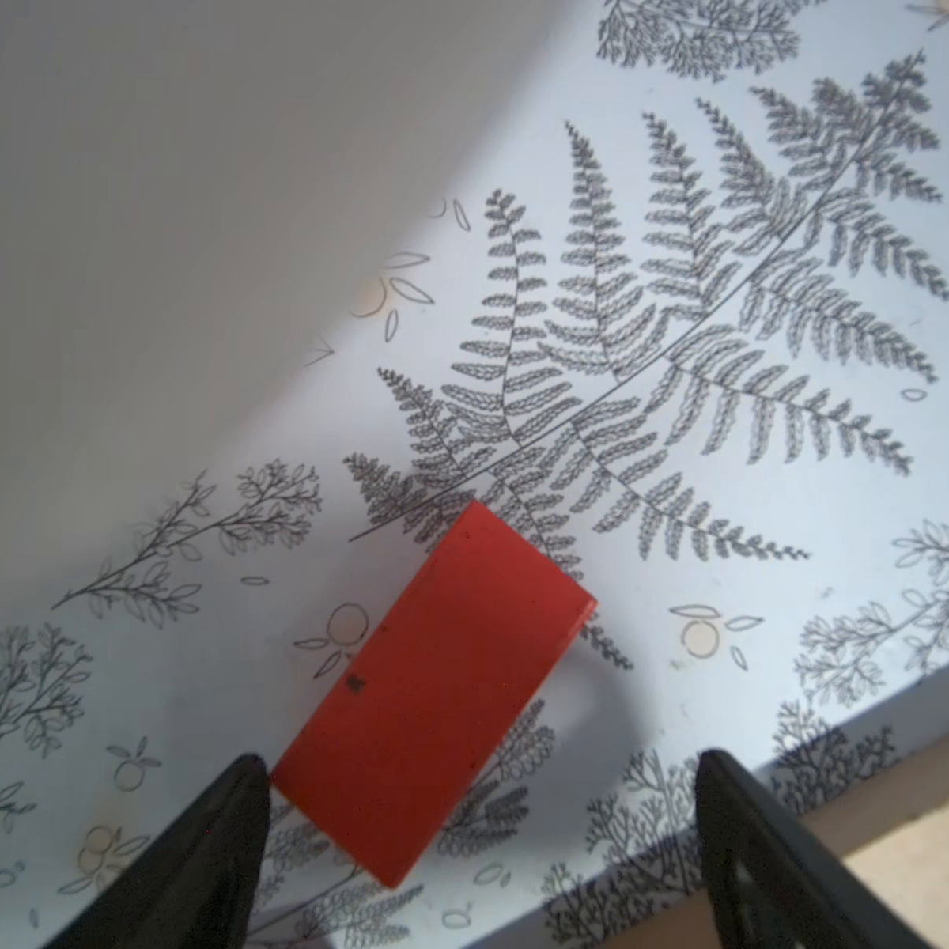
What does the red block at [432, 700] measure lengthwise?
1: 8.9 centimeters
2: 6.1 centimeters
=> 2
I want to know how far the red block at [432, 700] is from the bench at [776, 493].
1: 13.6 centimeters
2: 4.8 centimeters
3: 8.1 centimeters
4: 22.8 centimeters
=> 3
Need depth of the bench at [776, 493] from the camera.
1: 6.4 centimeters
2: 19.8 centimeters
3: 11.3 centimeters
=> 3
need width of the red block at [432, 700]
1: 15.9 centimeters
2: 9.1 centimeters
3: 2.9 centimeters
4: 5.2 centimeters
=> 3
